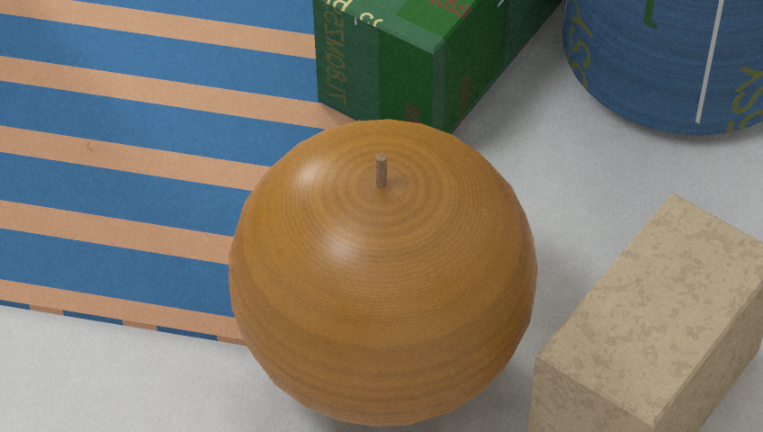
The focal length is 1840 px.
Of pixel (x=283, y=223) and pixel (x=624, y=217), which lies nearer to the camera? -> Pixel (x=283, y=223).
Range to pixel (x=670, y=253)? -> Approximately 45.1 cm.
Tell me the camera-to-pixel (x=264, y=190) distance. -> Around 44.1 cm.
